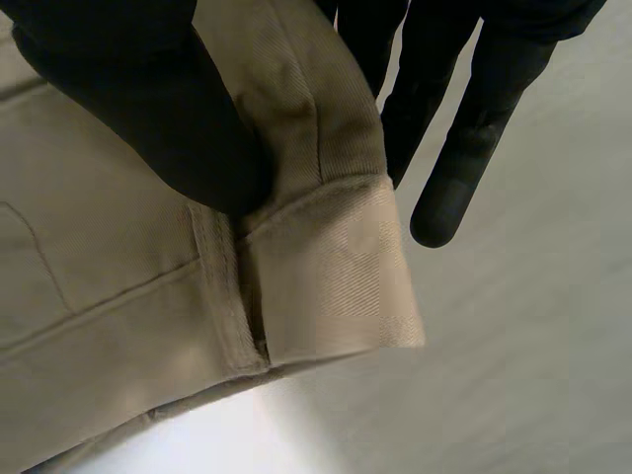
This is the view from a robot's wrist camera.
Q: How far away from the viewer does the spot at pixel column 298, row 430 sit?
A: about 498 mm
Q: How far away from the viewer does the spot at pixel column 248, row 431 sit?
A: about 416 mm
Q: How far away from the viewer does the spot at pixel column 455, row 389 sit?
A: about 561 mm
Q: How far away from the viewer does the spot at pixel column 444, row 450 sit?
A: about 573 mm
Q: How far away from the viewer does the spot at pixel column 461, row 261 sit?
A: about 545 mm
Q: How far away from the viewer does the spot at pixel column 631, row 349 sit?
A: about 497 mm
